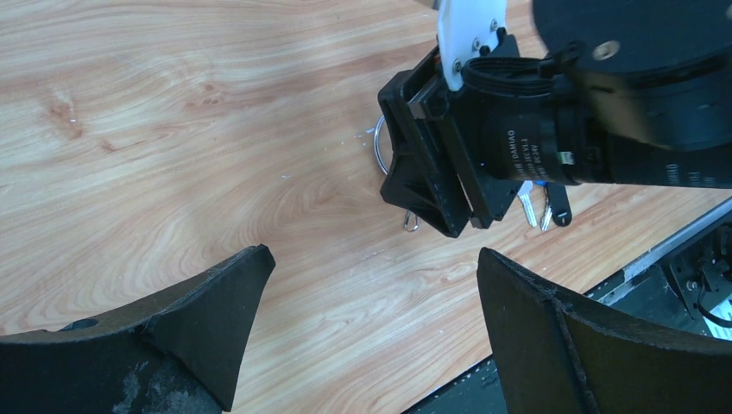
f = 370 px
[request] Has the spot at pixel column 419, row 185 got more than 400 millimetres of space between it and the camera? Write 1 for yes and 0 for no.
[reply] 0
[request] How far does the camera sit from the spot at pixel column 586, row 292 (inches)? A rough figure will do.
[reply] 14 inches
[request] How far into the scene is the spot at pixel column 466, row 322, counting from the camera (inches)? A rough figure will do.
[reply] 12 inches
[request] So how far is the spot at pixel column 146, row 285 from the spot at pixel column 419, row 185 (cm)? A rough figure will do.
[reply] 19 centimetres
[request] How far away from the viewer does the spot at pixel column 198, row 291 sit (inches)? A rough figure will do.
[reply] 4 inches
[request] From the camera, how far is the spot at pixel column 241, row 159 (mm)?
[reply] 272 millimetres
